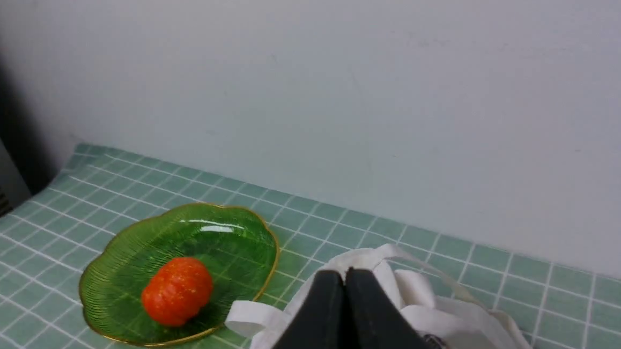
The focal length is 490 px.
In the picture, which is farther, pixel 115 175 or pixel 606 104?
pixel 115 175

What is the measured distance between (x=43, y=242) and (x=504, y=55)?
2.016ft

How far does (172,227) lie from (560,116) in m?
0.48

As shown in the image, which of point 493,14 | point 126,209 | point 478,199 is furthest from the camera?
point 126,209

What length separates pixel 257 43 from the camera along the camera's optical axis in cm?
57.3

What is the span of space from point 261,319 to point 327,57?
0.943 ft

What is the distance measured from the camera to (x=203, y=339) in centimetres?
51.5

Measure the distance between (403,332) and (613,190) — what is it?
0.51 meters

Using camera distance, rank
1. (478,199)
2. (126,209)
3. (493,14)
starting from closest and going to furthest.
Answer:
(493,14) → (478,199) → (126,209)

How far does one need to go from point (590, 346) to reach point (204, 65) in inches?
21.64

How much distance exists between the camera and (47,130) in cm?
92.2

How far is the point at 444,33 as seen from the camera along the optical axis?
1.524 ft

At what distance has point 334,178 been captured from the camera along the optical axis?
65.4cm

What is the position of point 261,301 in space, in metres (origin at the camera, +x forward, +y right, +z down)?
(0.554, -0.055, 0.144)

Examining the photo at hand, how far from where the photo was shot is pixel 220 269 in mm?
595

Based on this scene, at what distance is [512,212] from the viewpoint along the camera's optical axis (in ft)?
1.85

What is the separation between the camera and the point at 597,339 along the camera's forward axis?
50.3cm

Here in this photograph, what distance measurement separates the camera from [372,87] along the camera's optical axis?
53.9 cm

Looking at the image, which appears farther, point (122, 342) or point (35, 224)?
point (35, 224)

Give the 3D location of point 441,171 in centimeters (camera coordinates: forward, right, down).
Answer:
(56.8, 15.3, -0.4)

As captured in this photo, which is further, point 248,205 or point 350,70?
point 248,205

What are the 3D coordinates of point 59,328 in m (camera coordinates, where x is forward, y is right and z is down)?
(0.540, -0.275, 0.170)

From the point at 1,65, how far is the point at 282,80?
22.67 inches
